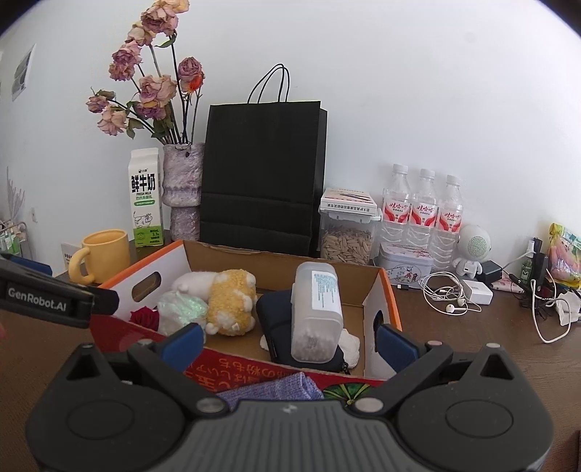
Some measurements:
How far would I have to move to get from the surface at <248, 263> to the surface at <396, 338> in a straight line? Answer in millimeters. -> 327 mm
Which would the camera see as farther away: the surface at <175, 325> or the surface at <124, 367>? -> The surface at <175, 325>
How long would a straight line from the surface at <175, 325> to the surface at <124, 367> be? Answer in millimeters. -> 194 mm
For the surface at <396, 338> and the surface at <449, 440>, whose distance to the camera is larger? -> The surface at <396, 338>
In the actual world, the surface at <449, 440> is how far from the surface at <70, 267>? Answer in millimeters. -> 498 mm
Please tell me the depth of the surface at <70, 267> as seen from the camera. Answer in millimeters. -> 337 mm
